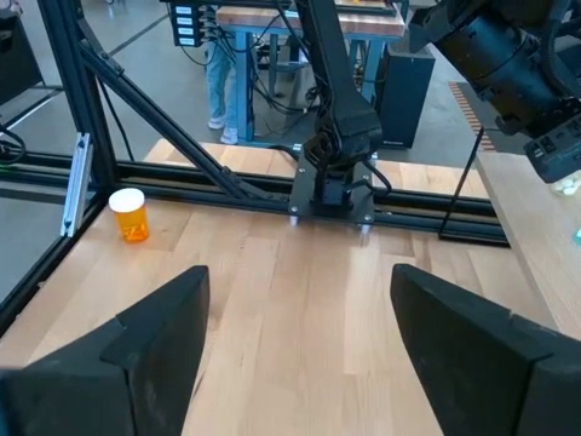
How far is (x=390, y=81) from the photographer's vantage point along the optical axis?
2.20 m

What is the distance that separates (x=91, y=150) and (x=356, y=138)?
386mm

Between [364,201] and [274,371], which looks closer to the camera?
[274,371]

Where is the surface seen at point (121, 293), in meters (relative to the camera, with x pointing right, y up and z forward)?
(-0.209, -0.093, 0.470)

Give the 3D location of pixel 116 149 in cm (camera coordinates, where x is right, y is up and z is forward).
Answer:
(-29.0, 11.4, 63.2)

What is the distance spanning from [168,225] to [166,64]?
129.40 inches

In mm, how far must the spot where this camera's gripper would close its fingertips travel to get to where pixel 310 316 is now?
367

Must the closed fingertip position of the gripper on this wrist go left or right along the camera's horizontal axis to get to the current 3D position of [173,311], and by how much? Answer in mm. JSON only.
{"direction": "left", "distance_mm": 27}

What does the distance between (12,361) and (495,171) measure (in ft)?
1.86

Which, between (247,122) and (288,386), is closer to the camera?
(288,386)

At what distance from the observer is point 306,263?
528 millimetres

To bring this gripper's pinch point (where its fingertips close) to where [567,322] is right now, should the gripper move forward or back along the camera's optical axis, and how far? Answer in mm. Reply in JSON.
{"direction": "forward", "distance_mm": 184}

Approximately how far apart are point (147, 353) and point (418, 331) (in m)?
0.07

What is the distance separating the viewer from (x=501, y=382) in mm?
69

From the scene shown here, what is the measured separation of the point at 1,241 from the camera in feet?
4.88

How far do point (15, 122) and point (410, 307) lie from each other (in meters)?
3.01

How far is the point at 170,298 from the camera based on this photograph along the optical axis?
8.0 centimetres

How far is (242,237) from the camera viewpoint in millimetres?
559

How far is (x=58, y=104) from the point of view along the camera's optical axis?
265.5 cm

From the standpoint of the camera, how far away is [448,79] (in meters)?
3.42

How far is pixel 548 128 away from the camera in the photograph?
34.8 centimetres

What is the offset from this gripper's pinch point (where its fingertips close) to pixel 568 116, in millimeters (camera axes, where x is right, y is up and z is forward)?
(229, 103, 227)

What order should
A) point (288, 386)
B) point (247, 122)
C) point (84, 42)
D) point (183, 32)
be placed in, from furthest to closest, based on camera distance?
point (247, 122) > point (183, 32) > point (84, 42) > point (288, 386)

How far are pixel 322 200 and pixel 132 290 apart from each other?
0.29 meters

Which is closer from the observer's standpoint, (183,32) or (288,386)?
(288,386)

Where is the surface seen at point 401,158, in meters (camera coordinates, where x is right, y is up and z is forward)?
(0.657, 0.359, 2.358)

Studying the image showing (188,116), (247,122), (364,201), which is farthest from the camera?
(188,116)
